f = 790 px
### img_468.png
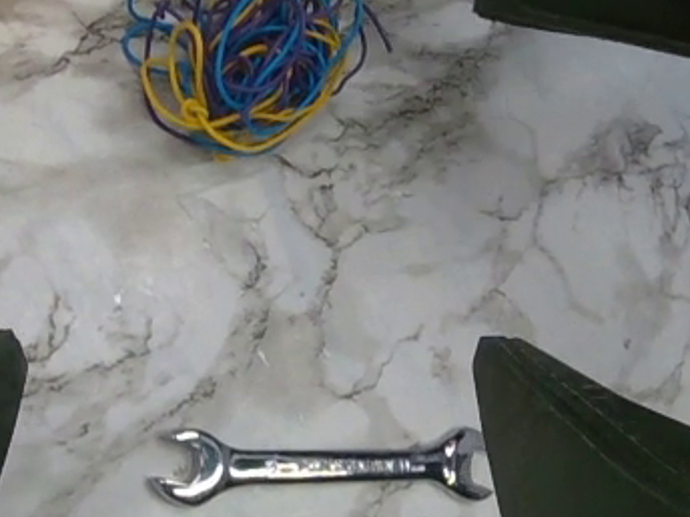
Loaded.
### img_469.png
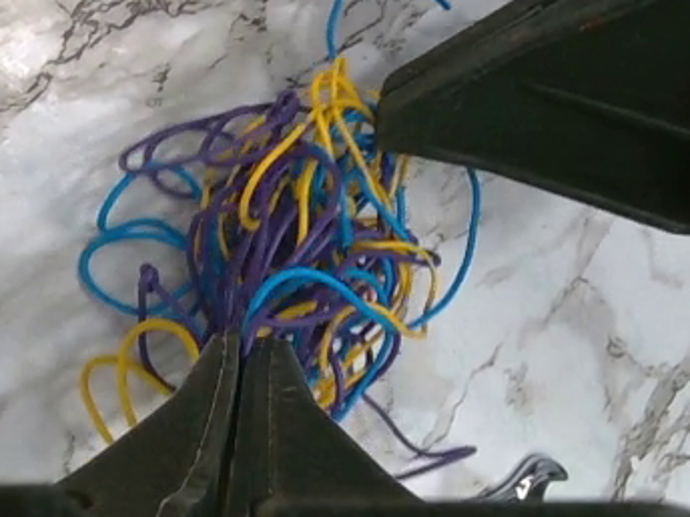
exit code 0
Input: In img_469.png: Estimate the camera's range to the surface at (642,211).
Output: 0.194 m.
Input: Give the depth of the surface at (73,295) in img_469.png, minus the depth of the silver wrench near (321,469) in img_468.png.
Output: -0.099 m.
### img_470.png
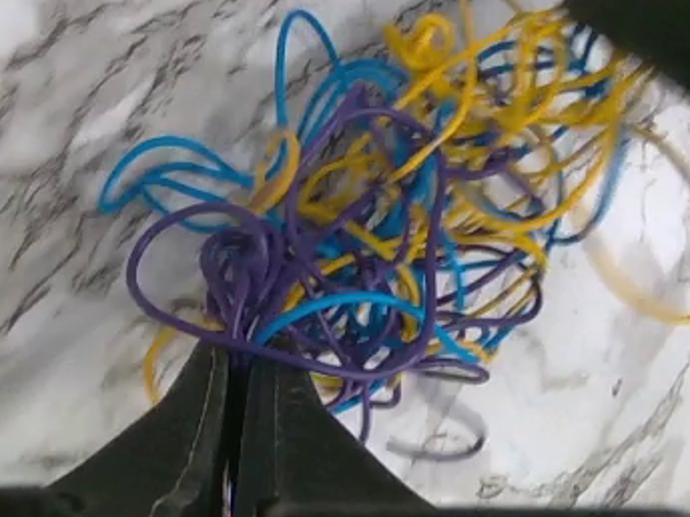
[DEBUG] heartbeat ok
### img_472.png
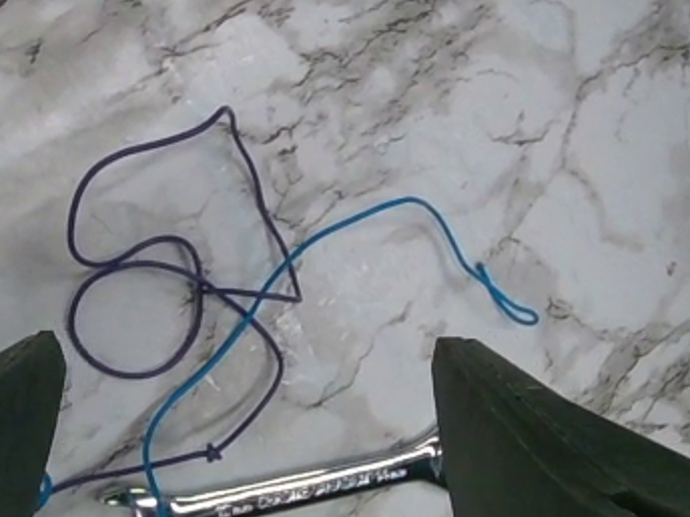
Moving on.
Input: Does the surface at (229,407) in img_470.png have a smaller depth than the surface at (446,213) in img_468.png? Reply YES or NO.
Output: YES.
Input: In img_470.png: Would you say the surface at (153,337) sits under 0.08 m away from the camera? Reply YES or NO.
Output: NO.
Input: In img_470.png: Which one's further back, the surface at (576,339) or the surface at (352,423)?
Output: The surface at (576,339).
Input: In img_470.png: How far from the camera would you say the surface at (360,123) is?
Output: 0.194 m.
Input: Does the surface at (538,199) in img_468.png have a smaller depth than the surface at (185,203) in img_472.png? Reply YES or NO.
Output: NO.
